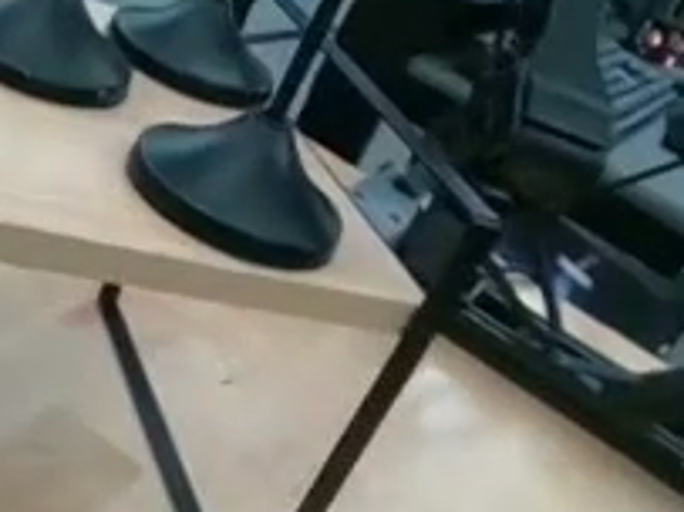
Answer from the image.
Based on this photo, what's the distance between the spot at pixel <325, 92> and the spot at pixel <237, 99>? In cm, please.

66.7cm

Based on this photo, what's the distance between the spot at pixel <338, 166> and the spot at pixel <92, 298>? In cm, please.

36.5cm

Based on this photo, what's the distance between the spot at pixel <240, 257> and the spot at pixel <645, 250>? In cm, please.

73.9cm

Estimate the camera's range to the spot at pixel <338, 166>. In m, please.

0.863m

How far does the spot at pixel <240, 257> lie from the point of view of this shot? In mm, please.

304mm

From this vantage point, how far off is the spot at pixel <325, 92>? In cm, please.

106.7cm

